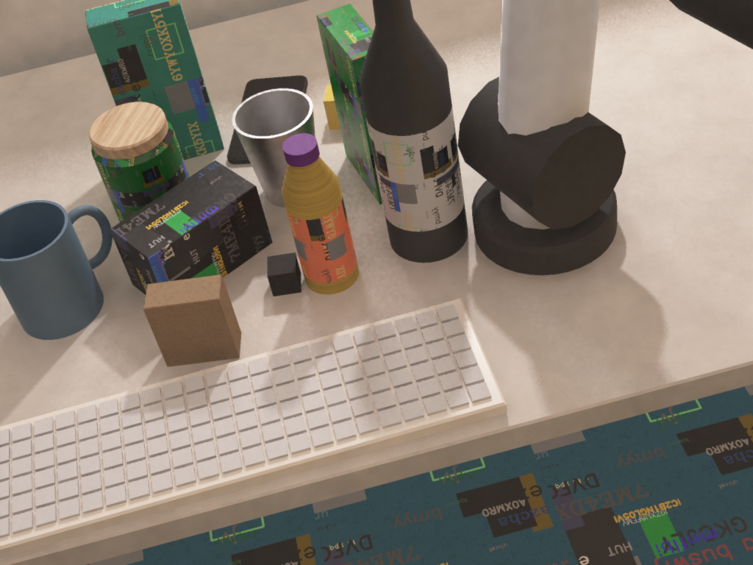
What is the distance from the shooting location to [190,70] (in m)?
1.176

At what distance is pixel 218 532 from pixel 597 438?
26.19 inches

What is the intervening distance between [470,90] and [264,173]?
10.72 inches

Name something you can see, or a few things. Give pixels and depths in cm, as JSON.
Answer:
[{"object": "box", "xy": [193, 321], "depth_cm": 98.8}, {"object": "mug", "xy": [53, 274], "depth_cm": 102.8}]

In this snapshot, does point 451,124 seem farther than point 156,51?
No

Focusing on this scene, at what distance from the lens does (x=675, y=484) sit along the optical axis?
1869 millimetres

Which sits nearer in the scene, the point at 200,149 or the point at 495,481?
the point at 200,149

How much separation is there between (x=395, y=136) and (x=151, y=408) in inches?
12.26

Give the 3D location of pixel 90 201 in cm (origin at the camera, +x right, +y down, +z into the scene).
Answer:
(-30.5, -8.7, 122.1)

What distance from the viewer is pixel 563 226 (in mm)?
1005

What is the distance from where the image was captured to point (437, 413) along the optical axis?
3.039ft

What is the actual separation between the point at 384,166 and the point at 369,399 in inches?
8.25

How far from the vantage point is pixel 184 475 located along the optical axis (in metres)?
0.916

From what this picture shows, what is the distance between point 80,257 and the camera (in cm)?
105.5

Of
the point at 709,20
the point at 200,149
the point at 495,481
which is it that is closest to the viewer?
the point at 709,20

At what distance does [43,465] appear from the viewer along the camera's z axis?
0.946m

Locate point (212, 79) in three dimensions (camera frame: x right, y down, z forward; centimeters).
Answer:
(-19.5, -24.1, 135.4)

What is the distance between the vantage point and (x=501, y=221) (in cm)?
104.8
